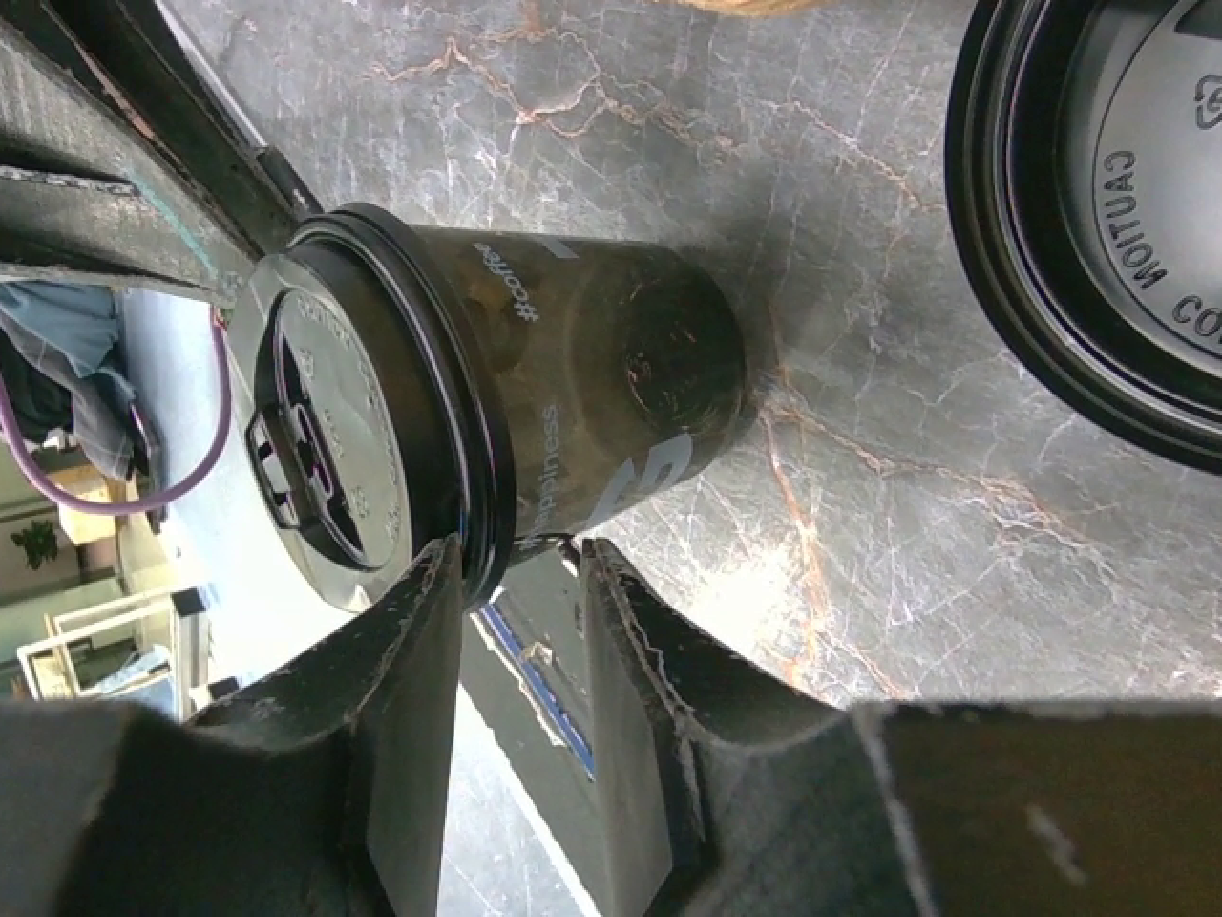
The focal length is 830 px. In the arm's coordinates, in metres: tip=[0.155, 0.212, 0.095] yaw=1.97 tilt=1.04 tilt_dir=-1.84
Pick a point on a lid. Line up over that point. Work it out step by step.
Lid: at (1154, 106)
Going straight down, the gripper lands at: (519, 554)
Gap right in the image ≈ 0.062 m
Gap up in the image ≈ 0.075 m
Image right, in the arm's axes = (cos(yaw), sin(yaw)) = (cos(1.97), sin(1.97)) = (-0.389, 0.921)
Image up, in the arm's axes = (-sin(yaw), cos(yaw)) = (-0.921, -0.389)
Move = gap right × image right + gap up × image up = 0.062 × (-0.389, 0.921) + 0.075 × (-0.921, -0.389) = (-0.093, 0.028) m
Goal = tip + move = (0.155, 0.212) + (-0.093, 0.028) = (0.062, 0.240) m
Length of the move = √((-0.093)² + 0.028²) = 0.097 m
Lined up before moving (within 0.02 m)? 0.097 ≥ 0.02, so no
